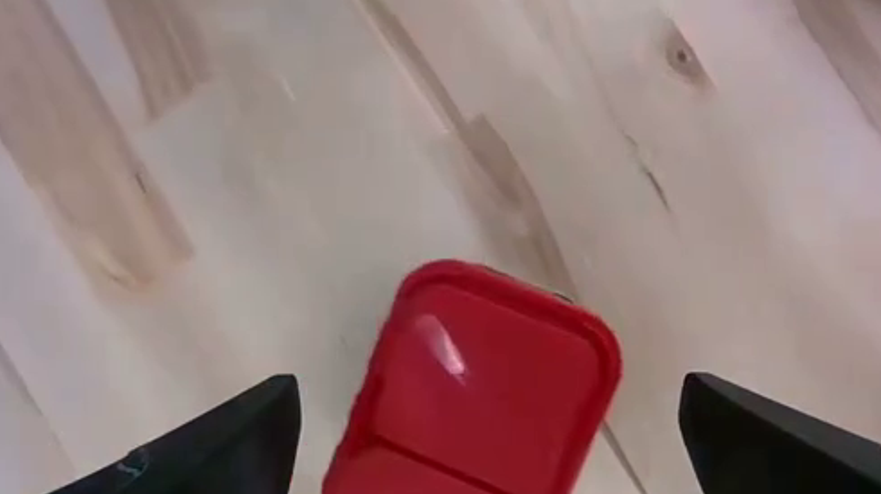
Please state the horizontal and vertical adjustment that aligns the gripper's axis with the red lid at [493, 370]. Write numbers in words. two millimetres to the left, four millimetres up
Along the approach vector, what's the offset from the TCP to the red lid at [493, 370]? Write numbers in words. seven millimetres
